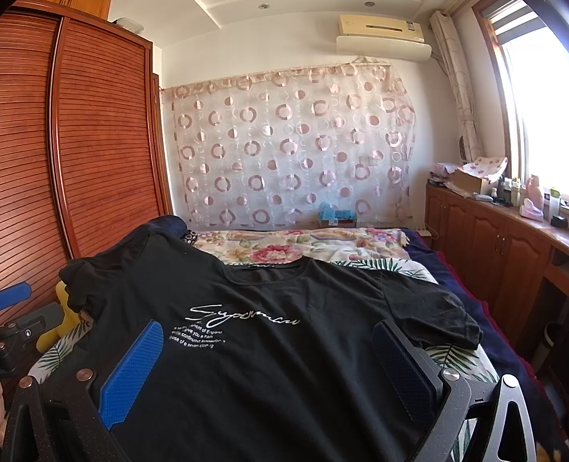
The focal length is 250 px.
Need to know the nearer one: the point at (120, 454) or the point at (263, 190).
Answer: the point at (120, 454)
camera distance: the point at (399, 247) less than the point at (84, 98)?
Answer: no
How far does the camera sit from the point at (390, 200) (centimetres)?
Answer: approx. 206 centimeters
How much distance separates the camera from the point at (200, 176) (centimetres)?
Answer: approx. 232 centimeters
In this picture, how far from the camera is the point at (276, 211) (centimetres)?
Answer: approx. 229 centimeters
